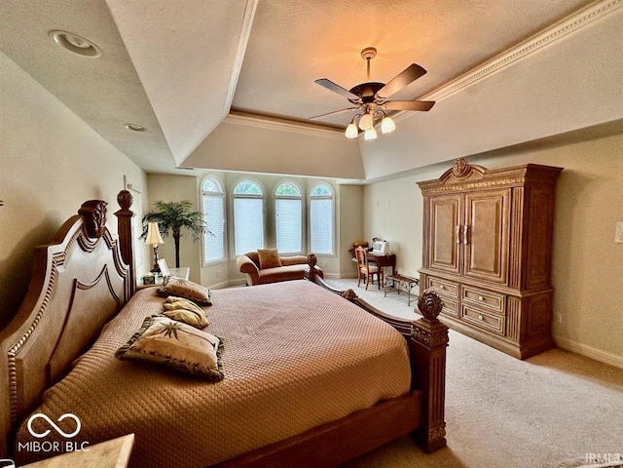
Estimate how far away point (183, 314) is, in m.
1.928
